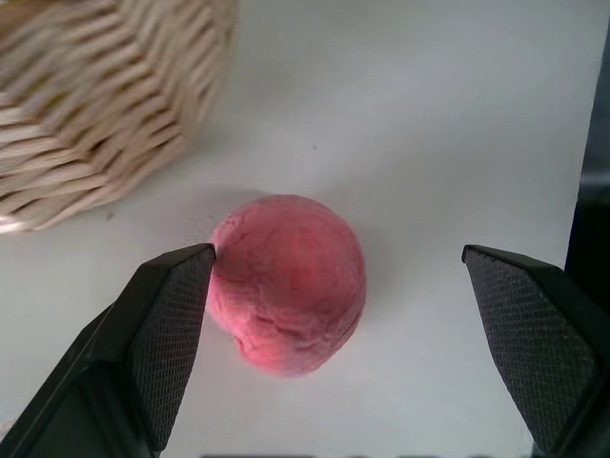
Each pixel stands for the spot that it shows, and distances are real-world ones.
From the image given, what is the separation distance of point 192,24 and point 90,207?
82mm

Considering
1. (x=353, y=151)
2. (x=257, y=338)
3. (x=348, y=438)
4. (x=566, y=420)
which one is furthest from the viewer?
(x=353, y=151)

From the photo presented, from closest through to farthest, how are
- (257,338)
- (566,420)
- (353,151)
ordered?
(566,420), (257,338), (353,151)

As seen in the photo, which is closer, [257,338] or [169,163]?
[257,338]

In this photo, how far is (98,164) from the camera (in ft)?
0.439

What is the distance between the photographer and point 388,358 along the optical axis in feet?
0.467

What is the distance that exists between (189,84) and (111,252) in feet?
0.242

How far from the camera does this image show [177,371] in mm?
76

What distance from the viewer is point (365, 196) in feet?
0.541

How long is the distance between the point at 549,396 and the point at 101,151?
14.3 centimetres

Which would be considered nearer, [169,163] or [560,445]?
[560,445]

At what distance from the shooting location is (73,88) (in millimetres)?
105

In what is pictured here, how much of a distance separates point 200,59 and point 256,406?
0.131 meters

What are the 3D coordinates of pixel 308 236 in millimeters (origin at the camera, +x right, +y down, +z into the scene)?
(1, 2, 105)

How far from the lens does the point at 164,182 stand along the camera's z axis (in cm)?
16.0

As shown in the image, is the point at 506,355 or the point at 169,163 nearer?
the point at 506,355

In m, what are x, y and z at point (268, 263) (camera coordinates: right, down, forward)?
(-0.010, 0.009, 0.102)

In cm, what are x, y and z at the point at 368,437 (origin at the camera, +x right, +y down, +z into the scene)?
(2.3, 7.6, 13.7)

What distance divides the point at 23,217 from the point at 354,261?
0.410 ft

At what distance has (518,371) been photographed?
0.258 feet

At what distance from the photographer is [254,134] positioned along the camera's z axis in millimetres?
169

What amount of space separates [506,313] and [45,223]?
0.538ft

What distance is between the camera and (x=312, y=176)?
0.166 m
